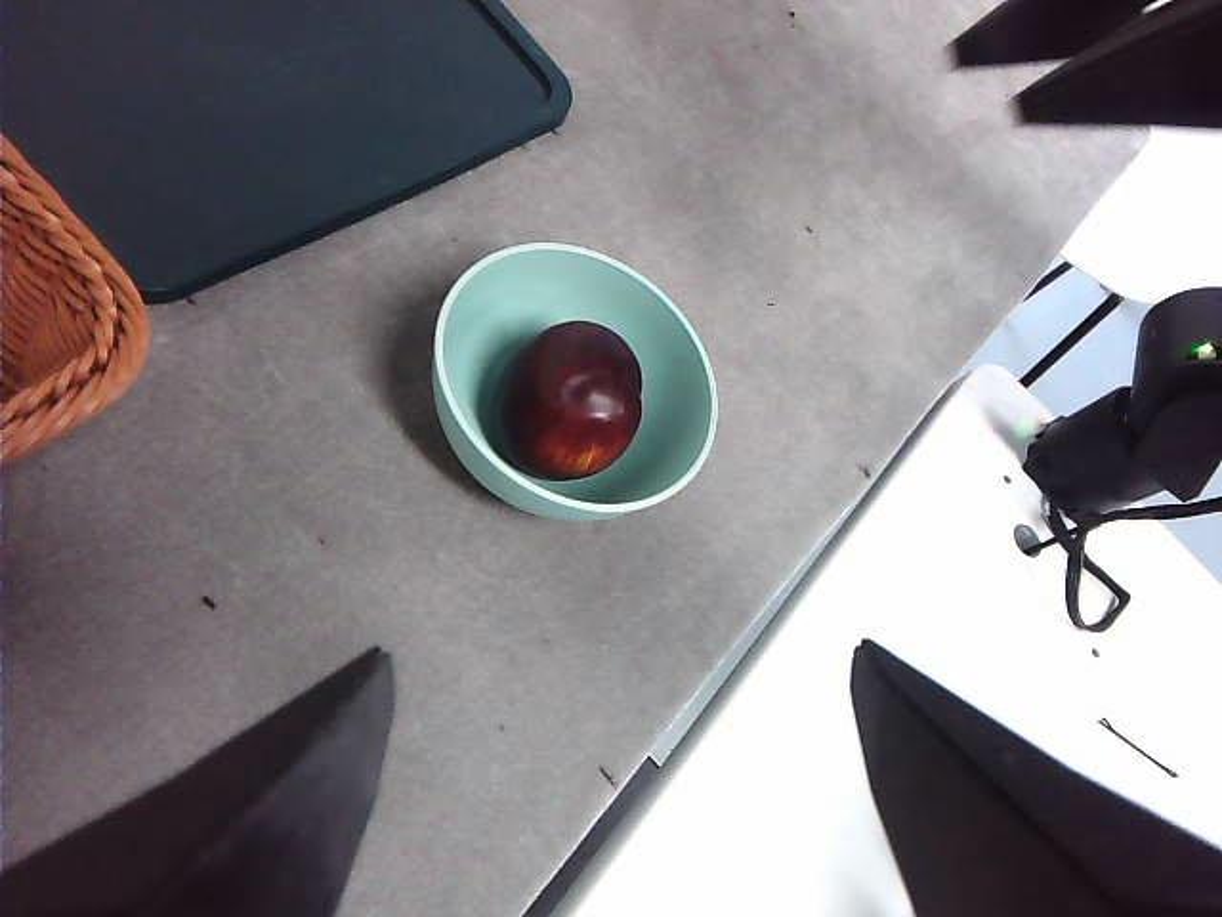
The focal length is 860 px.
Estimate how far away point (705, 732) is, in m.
0.362
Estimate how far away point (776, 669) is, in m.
0.390
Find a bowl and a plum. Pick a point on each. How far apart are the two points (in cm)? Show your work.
Bowl: pixel (472, 316), depth ≈ 36.1 cm
Plum: pixel (571, 400), depth ≈ 33.9 cm
Offset across the image ≈ 5.6 cm
Depth offset = 36.1 − 33.9 = 2.2 cm
Straight-line distance = √(offset across the image² + depth offset²) = √(5.6² + 2.2²) = 6.0 cm
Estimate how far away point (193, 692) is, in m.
0.288
